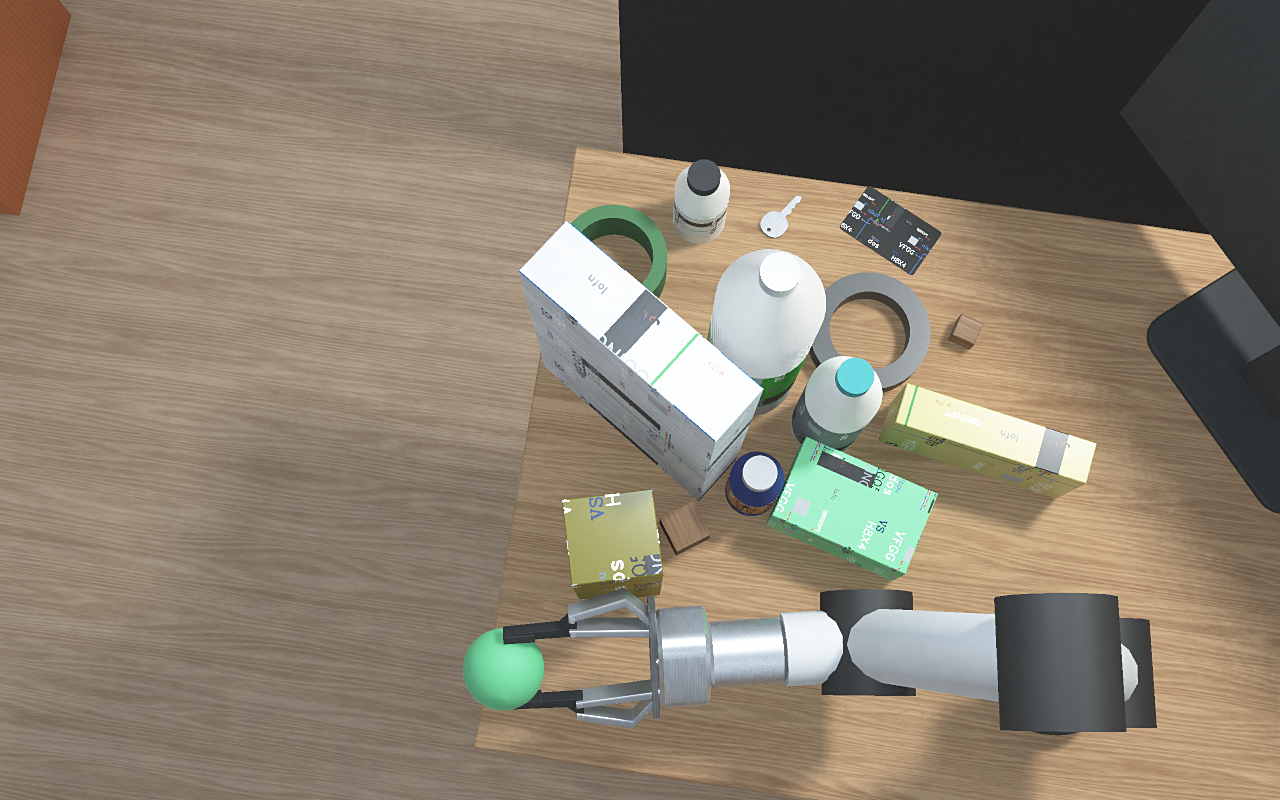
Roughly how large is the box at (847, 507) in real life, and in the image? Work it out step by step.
Physical span ≈ 12.7 cm
Opposite edges: (785, 480), (918, 538)
Span in pixels = √((918 - 785)² + (538 - 480)²) = 145 px
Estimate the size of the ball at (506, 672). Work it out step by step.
Physical span ≈ 6.4 cm
Opposite edges: (466, 655), (539, 687)
Span in pixels = √((539 - 466)² + (687 - 655)²) = 80 px
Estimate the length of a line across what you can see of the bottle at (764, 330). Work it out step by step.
Physical span ≈ 8.2 cm
Opposite edges: (713, 306), (808, 351)
Span in pixels = √((808 - 713)² + (351 - 306)²) = 105 px
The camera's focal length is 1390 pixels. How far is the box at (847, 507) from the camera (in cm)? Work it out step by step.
Distance = focal length × physical span / span in pixels = 1390 × 12.7 / 145 = 121.7 cm
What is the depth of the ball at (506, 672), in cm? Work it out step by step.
Distance = focal length × physical span / span in pixels = 1390 × 6.4 / 80 = 111.2 cm
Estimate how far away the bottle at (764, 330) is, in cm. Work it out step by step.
Distance = focal length × physical span / span in pixels = 1390 × 8.2 / 105 = 108.6 cm
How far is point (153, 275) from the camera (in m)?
2.282
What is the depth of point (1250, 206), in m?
1.200
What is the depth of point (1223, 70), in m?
1.131
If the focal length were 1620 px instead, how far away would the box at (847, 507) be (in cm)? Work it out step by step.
Distance = focal length × physical span / span in pixels = 1620 × 12.7 / 145 = 141.9 cm
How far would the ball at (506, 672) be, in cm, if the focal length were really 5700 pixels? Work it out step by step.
Distance = focal length × physical span / span in pixels = 5700 × 6.4 / 80 = 456.0 cm
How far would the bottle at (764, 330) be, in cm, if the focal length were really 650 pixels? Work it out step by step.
Distance = focal length × physical span / span in pixels = 650 × 8.2 / 105 = 50.8 cm
